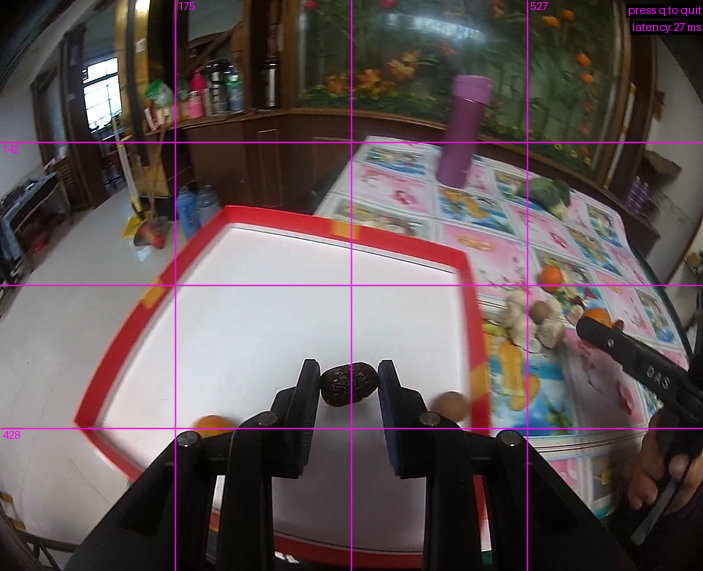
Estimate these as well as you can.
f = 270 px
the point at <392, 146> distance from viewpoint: 56.4 centimeters.
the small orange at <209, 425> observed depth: 12.2 centimeters.
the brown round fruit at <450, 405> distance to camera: 15.8 centimeters.
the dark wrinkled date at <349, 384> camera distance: 11.5 centimeters.
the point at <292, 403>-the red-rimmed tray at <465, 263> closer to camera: The point at <292, 403>.
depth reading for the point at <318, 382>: 11.5 centimeters.
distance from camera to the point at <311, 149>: 129.8 centimeters.
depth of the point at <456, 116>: 36.0 centimeters.
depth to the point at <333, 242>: 27.6 centimeters.
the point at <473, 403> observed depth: 16.4 centimeters.
